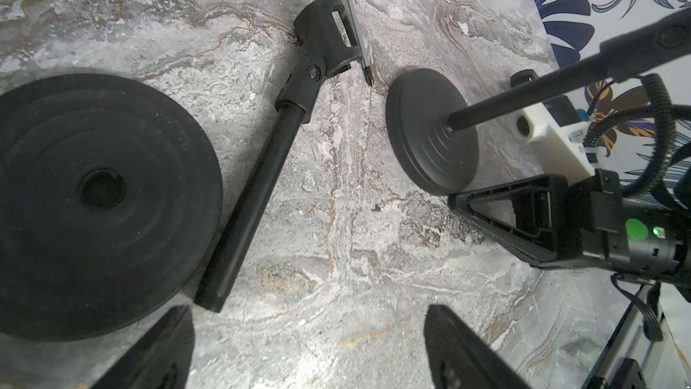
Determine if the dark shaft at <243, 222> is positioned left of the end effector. yep
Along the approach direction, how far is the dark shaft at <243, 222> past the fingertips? I'd say 0.067 meters.
